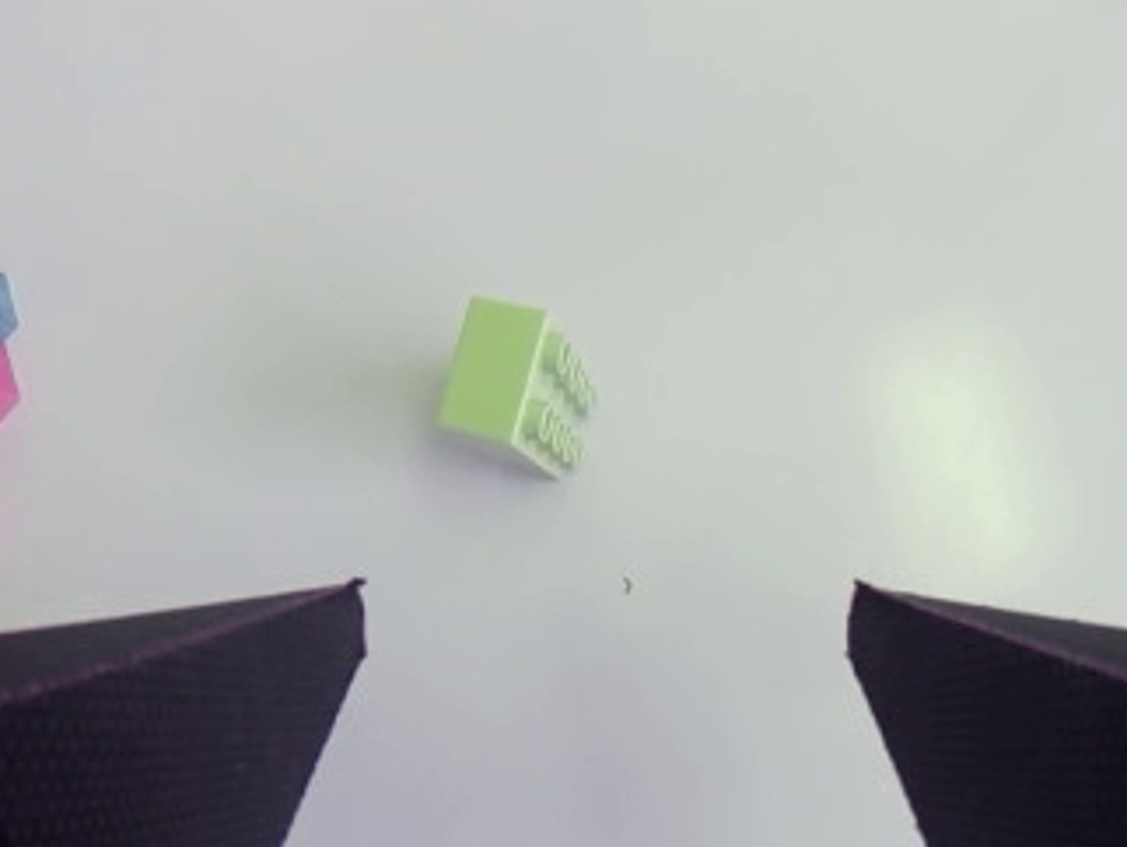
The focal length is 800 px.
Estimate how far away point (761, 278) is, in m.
0.238
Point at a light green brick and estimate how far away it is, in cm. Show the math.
Pixel: (519, 386)
Edges: (504, 451), (542, 309)
Apparent size = √((542 - 504)² + (451 - 309)²) = 147 px
Actual size ≈ 3.2 cm
Distance from the camera = focal length × actual size / apparent size = 800 × 3.2 / 147 = 17.4 cm
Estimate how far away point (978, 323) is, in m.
0.228
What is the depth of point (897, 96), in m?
0.248
